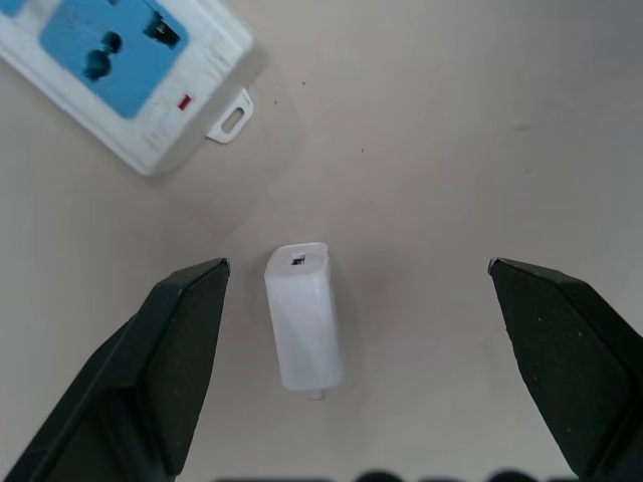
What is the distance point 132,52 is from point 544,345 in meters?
0.131

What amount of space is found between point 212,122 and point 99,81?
36 mm

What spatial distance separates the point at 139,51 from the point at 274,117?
0.048 metres

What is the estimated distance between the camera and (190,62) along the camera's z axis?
0.379ft

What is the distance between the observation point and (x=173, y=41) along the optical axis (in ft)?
0.371

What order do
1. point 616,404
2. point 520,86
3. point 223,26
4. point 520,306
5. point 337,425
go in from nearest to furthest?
point 616,404 → point 520,306 → point 223,26 → point 520,86 → point 337,425

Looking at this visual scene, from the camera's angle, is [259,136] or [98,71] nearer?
[98,71]

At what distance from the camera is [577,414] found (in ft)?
0.230

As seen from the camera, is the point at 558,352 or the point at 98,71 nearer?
the point at 558,352

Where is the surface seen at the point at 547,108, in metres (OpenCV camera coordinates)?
(0.082, -0.048, 0.142)

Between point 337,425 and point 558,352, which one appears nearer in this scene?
point 558,352

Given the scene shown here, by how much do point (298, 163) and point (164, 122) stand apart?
5.0 centimetres

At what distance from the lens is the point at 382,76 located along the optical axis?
0.139 meters

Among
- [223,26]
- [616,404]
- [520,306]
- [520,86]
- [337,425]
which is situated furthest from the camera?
[337,425]

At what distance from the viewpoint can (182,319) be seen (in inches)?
2.83

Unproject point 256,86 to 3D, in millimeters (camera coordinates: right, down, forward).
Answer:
(-23, -55, 140)

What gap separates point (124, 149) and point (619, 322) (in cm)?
13.4

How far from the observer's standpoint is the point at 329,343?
13.7cm

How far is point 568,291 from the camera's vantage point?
0.074 metres

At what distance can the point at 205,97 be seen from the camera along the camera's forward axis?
119mm

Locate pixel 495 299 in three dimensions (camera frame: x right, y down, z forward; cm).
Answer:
(6.9, 2.3, 15.5)

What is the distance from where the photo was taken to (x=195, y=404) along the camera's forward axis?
77 millimetres
